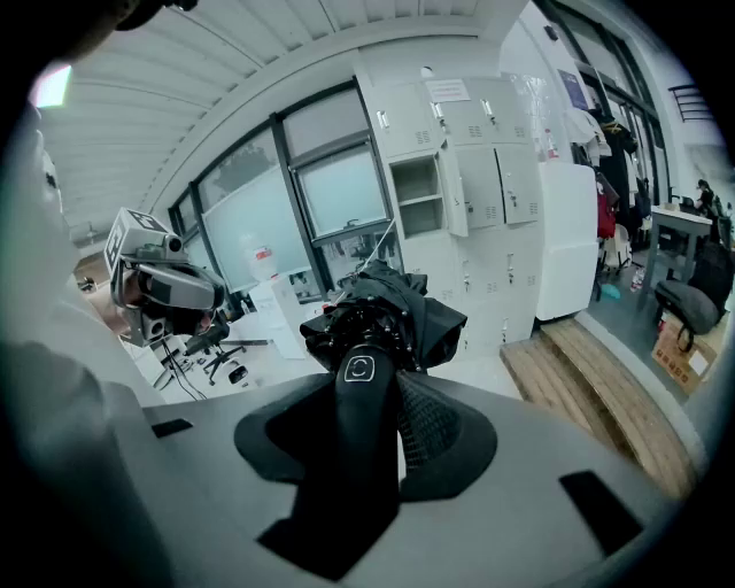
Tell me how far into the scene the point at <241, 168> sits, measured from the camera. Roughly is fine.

In camera coordinates, the point at <241, 168> has a depth of 1.6 metres.

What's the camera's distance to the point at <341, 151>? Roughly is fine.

Along the camera's viewing axis, the point at <341, 151> is 1.4 metres out.

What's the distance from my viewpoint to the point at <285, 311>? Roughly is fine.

Measured from the camera, the point at <285, 311> is 1.5 metres away.

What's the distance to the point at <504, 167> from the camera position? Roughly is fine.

From the viewpoint of this photo, the point at <504, 167> is 0.6 metres away.

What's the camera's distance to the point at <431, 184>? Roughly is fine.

The point at <431, 184> has a depth from the camera of 1.1 metres.

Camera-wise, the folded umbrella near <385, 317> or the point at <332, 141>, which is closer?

Of the folded umbrella near <385, 317> and the point at <332, 141>, nearest the camera position is the folded umbrella near <385, 317>.

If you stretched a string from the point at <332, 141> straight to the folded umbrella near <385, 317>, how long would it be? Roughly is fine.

The straight-line distance between the point at <332, 141> and the folded umbrella near <385, 317> is 1.9 metres.

